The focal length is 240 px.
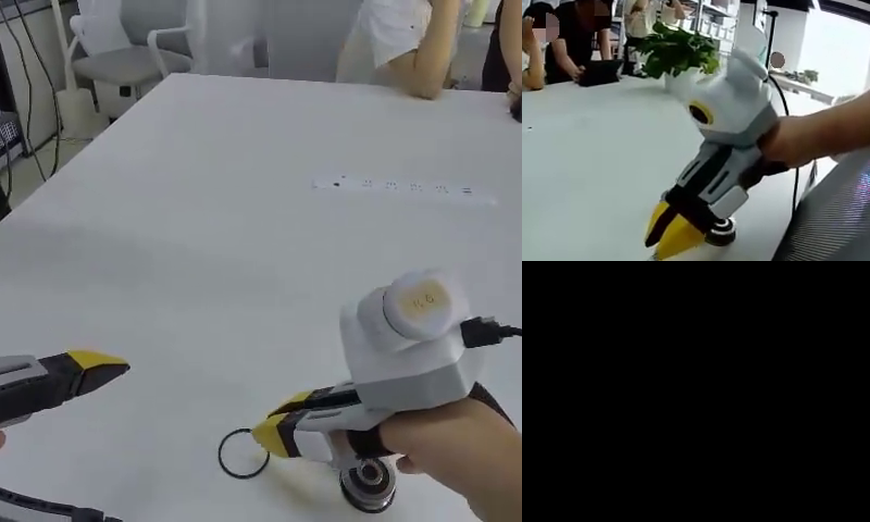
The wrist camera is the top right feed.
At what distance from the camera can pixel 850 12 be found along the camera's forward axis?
423.9 cm

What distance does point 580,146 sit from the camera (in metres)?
0.44

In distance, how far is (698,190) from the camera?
237 mm

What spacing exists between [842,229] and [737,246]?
0.13 metres

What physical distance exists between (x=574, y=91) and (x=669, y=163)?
71.3cm

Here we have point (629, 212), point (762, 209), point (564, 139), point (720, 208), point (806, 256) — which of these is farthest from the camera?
point (564, 139)

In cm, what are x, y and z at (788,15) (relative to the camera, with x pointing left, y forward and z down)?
(-226.5, 513.9, -292.3)

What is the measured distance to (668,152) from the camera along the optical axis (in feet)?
1.53

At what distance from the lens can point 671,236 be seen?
19.3 cm

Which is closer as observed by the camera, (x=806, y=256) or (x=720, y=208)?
(x=720, y=208)

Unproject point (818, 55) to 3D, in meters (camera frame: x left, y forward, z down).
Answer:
(-2.835, 4.914, -1.861)

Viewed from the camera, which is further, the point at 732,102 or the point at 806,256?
the point at 806,256

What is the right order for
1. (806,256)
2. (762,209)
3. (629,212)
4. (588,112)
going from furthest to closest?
(588,112), (762,209), (629,212), (806,256)

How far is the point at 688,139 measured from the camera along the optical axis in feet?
1.77

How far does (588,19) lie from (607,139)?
101.8 centimetres

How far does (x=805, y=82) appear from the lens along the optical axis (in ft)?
13.62

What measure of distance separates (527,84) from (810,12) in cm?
591.7

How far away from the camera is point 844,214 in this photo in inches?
9.24

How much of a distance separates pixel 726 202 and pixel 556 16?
134.1 cm

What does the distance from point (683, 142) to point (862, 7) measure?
5496mm

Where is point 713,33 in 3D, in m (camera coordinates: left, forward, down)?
(-0.318, 4.219, -1.822)

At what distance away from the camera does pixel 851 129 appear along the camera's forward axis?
237 millimetres

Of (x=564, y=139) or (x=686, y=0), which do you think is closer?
(x=564, y=139)
